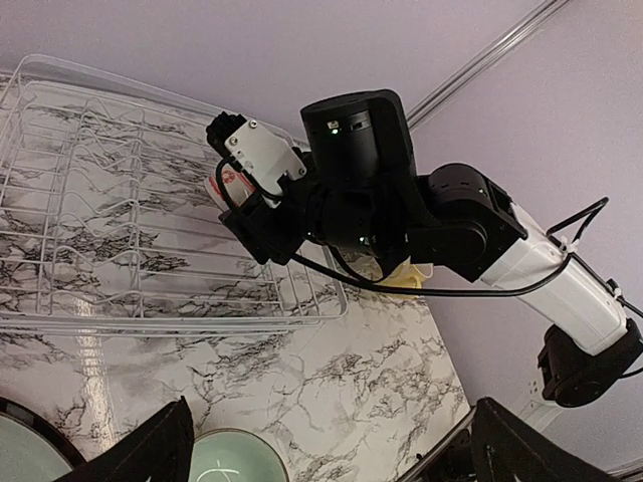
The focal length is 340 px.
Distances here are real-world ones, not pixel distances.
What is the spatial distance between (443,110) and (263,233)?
706 mm

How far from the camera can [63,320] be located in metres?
0.27

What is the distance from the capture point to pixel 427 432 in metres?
0.54

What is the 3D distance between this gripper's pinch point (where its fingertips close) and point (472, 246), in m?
0.17

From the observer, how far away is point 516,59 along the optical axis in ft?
2.15

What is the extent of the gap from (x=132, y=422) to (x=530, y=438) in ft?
1.11

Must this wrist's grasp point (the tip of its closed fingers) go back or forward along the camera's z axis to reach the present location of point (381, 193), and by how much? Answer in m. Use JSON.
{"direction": "forward", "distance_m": 0.146}

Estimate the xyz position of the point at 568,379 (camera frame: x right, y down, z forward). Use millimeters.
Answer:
(251, 138, 275)

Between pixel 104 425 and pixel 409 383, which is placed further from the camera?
pixel 409 383

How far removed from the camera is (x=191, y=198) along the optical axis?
0.47 meters

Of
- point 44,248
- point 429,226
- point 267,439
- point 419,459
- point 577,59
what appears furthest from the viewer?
point 577,59

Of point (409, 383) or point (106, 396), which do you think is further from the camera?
point (409, 383)

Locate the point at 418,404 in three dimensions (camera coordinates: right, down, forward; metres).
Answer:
(0.167, 0.288, 0.565)

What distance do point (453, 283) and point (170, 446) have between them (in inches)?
30.17

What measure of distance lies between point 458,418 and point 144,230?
0.68 meters

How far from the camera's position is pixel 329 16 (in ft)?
1.67

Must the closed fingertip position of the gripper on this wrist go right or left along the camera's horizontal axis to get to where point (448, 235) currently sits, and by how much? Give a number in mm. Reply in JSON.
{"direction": "right", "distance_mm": 80}

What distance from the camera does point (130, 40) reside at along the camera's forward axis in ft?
1.32

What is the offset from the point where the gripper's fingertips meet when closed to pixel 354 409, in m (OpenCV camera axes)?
(0.038, 0.186, 0.369)

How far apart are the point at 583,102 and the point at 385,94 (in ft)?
2.20

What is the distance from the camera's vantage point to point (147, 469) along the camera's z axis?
0.06 meters

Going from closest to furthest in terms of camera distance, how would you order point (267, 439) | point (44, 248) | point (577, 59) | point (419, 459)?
point (44, 248), point (267, 439), point (419, 459), point (577, 59)

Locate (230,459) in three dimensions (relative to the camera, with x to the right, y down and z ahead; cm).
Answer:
(-9.3, 20.2, 27.2)

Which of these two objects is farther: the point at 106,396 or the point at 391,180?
the point at 106,396

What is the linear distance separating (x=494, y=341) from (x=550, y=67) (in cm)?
65.8

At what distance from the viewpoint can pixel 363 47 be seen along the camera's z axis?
0.60 meters

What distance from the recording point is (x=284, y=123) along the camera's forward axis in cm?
71.9
